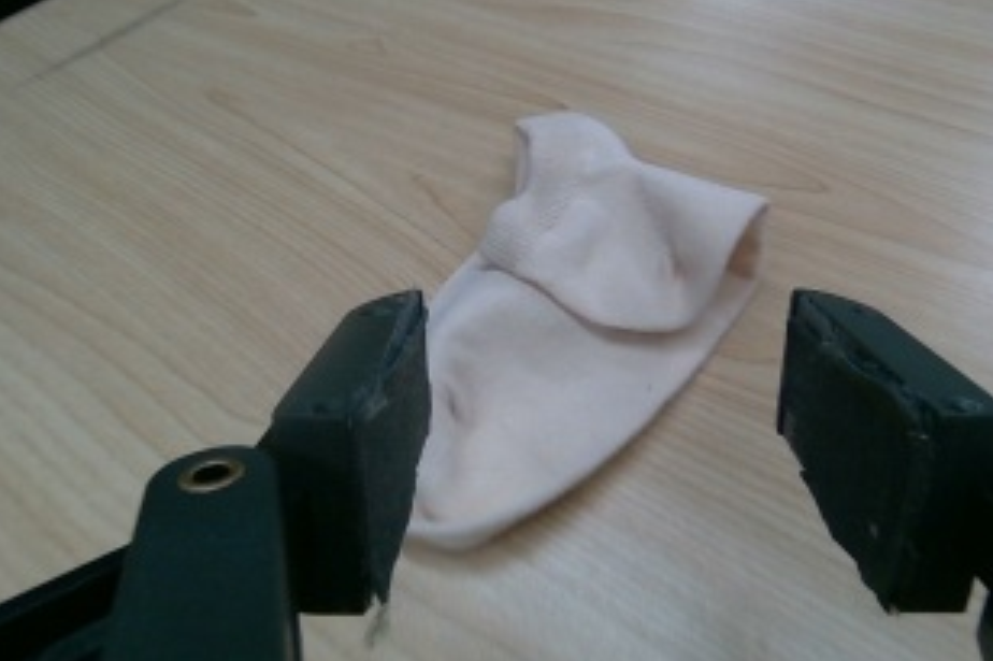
how long is the thing, the sock Answer: I make the sock about 4.4 in.
Estimate the distance between the camera and the sock. Answer: That's 7.6 in.
